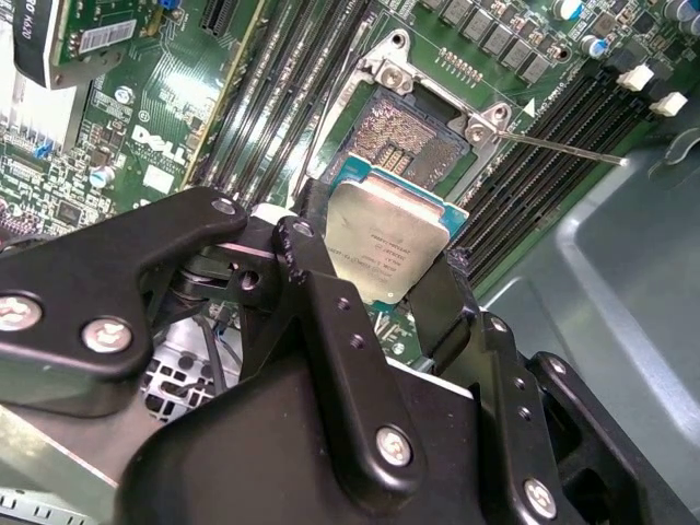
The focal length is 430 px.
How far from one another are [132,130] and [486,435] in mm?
201

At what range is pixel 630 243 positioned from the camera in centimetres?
18.5

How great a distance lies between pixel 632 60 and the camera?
16.5cm

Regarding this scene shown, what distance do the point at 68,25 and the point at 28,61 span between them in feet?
0.060

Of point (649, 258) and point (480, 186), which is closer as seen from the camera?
point (649, 258)

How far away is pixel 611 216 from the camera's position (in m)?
0.201

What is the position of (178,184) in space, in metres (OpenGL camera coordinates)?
(-0.086, 0.039, -0.219)

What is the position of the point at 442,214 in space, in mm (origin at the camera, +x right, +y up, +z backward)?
(32, 16, -149)

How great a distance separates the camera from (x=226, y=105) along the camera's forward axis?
193mm

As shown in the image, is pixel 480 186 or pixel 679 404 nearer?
pixel 679 404

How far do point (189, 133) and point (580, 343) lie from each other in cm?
19.8

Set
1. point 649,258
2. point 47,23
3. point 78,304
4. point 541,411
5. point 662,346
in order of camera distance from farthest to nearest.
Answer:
point 649,258, point 662,346, point 47,23, point 541,411, point 78,304

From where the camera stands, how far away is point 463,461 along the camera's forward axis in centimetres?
7.6

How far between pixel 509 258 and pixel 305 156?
4.79 inches

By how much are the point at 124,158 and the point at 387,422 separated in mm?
202

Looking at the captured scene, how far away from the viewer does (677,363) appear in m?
0.144

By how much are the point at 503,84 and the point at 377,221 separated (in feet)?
0.311

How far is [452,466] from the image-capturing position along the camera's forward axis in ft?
0.243

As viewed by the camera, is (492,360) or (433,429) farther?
(492,360)

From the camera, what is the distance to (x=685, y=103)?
172 millimetres

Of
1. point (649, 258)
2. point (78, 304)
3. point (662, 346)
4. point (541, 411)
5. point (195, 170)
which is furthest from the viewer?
point (195, 170)

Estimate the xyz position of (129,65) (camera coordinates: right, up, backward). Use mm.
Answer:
(-96, 85, -187)

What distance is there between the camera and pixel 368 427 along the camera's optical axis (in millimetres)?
62
